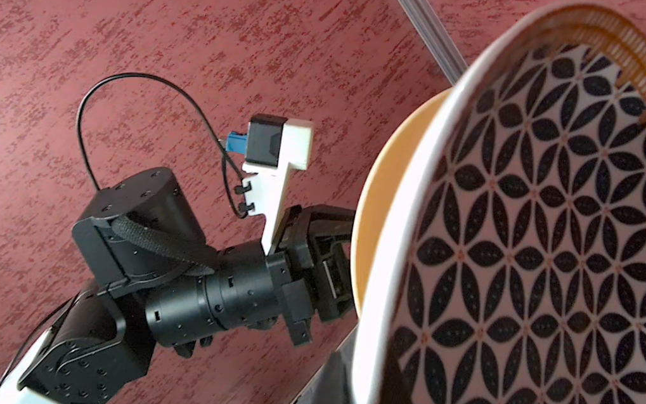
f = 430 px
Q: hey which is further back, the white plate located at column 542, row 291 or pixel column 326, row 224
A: pixel column 326, row 224
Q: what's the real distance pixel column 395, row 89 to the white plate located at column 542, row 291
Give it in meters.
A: 0.712
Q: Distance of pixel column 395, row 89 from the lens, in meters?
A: 0.811
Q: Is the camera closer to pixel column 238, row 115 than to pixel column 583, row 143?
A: No.
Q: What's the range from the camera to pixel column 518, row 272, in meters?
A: 0.136
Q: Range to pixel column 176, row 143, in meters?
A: 0.708
